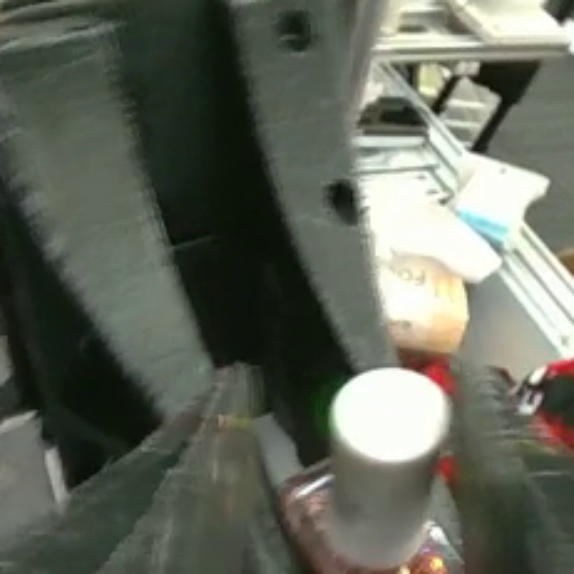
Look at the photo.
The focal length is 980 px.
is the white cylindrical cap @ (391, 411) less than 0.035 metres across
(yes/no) Yes.
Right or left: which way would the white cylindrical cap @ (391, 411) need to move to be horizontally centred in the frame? Left.
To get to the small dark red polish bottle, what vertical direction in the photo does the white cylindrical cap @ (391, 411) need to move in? Down.
